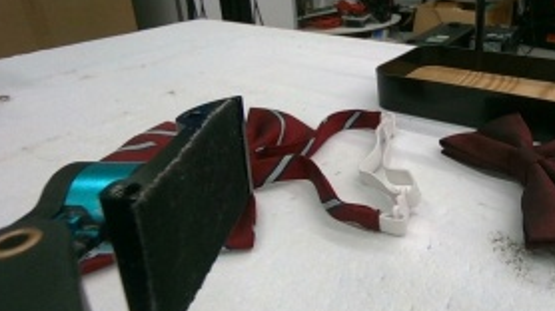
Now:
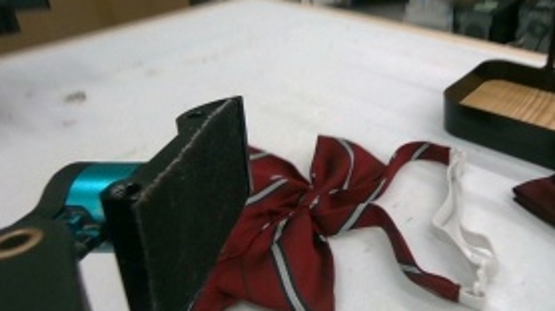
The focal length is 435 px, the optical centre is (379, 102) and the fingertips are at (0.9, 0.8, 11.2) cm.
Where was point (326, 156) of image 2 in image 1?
[256, 124]
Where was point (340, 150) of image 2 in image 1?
[271, 118]
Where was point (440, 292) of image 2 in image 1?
[361, 222]
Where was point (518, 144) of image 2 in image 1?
[450, 112]
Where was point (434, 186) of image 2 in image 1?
[365, 148]
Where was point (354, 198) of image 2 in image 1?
[280, 151]
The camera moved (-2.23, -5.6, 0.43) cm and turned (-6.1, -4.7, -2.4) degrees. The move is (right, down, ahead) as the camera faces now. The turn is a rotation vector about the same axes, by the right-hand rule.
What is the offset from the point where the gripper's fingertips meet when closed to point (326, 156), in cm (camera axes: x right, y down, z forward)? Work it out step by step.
Same point in image 1: (256, 124)
Lens distortion: small
With the camera's turn undone = (256, 124) rotated by (6.1, 4.7, 2.4) degrees = (294, 73)
Parallax in y = 73 - 156 = -83 px
Pixels from centre = 73 - 102 = -29 px
Depth = (focal length * move down - pixels from centre * move ahead) / parallax = (435 * (-5.6) - (-29) * 0.43) / (-83) = (-2436 - (-12.47)) / (-83) = -2423.53 / (-83) = 29.2 cm
Right of the camera = (x - centre x) * depth / focal length = (326 - 379) * 29.2 / 435 = -3.6 cm
Down from the camera = (y - centre y) * depth / focal length = (156 - 102) * 29.2 / 435 = 3.6 cm
Offset = (right, down, depth) - fingertips = (-3.6, 3.6, 29.2) - (0.9, 0.8, 11.2) = (-4.5, 2.8, 18.0) cm
Would closing now pinch that exact spot? no
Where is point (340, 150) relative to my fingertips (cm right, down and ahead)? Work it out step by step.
Same point in image 1: (271, 118)
Lens distortion: small
With the camera's turn undone = (271, 118) rotated by (6.1, 4.7, 2.4) degrees = (308, 68)
Parallax in y = 68 - 150 = -82 px
Pixels from centre = 68 - 102 = -34 px
Depth = (focal length * move down - pixels from centre * move ahead) / parallax = (435 * (-5.6) - (-34) * 0.43) / (-82) = (-2436 - (-14.62)) / (-82) = -2421.38 / (-82) = 29.5 cm
Right of the camera = (x - centre x) * depth / focal length = (340 - 379) * 29.5 / 435 = -2.6 cm
Down from the camera = (y - centre y) * depth / focal length = (150 - 102) * 29.5 / 435 = 3.3 cm
Offset = (right, down, depth) - fingertips = (-2.6, 3.3, 29.5) - (0.9, 0.8, 11.2) = (-3.5, 2.5, 18.3) cm
Would closing now pinch that exact spot? no
